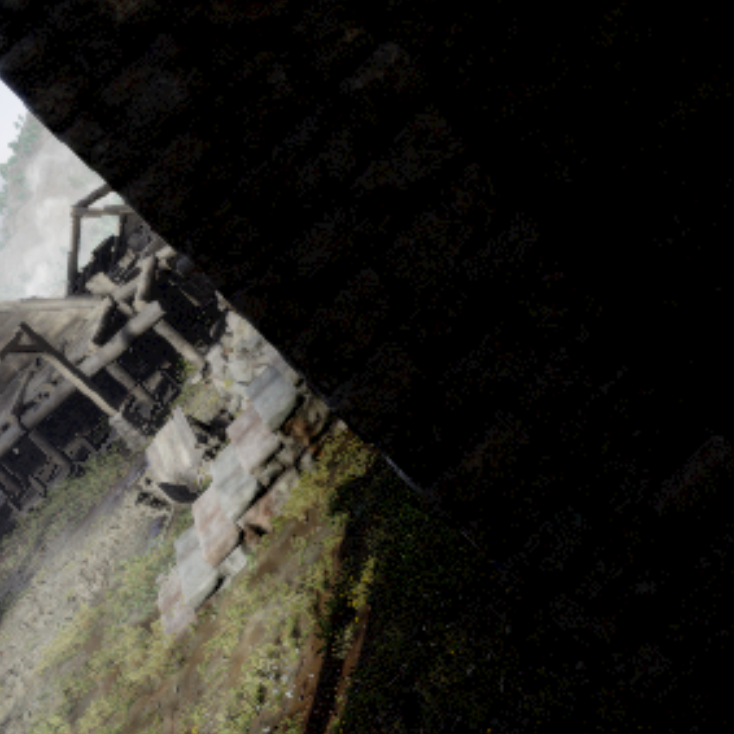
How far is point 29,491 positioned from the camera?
29532 mm

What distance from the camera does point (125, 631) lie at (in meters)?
14.4

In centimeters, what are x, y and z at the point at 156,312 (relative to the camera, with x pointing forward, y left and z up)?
(2444, 629, 156)

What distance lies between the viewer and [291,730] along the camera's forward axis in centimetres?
918

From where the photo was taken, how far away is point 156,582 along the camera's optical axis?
49.9ft

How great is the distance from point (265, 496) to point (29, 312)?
18088 mm

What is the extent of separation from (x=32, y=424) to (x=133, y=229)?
16.6 meters

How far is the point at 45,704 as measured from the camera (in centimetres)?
1458

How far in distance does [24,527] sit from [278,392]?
18189 millimetres

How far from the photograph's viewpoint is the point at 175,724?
39.1 feet

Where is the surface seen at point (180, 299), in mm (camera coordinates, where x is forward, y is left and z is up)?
(29429, 6736, 2338)

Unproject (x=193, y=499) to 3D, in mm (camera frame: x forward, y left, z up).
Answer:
(16801, 3581, -2730)

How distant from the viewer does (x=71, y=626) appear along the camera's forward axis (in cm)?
1607

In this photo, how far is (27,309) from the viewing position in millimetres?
27694

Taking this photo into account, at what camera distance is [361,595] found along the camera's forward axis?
9577mm
